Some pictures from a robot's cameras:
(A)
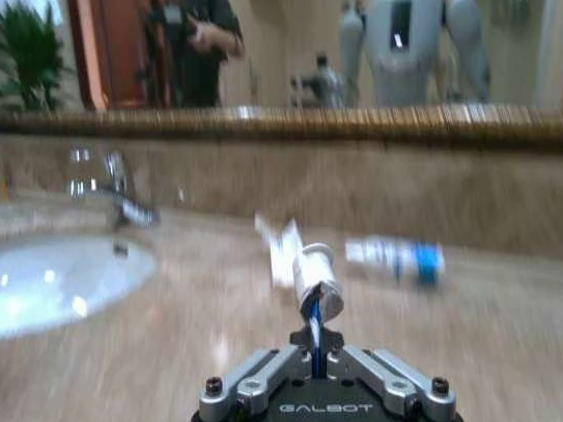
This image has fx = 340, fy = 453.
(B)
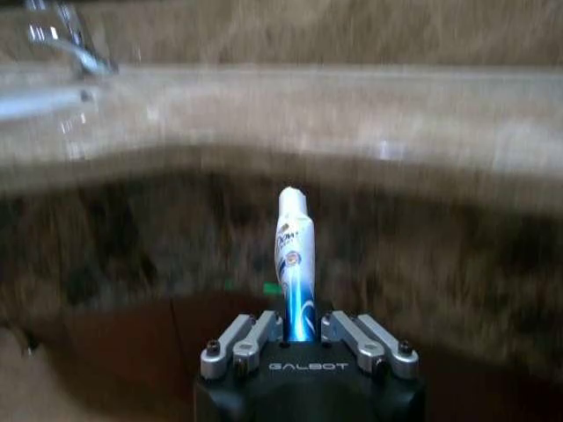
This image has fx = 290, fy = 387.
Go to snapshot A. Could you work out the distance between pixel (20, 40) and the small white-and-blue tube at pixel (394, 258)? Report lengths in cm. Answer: The segment joining pixel (20, 40) and the small white-and-blue tube at pixel (394, 258) has a length of 132.7 centimeters.
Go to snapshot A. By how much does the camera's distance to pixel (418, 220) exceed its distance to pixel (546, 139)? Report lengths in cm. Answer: The additional distance from the camera to pixel (418, 220), beyond pixel (546, 139), is 10.1 centimeters.
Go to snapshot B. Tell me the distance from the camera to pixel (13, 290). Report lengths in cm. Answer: Relative to the camera, pixel (13, 290) sits at a depth of 42.3 centimeters.
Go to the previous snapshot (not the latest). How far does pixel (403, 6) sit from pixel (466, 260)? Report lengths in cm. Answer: The distance separating pixel (466, 260) and pixel (403, 6) is roughly 93.1 centimeters.
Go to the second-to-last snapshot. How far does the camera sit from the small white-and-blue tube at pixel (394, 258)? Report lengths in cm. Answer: From the lens, the small white-and-blue tube at pixel (394, 258) is about 47.5 centimeters away.
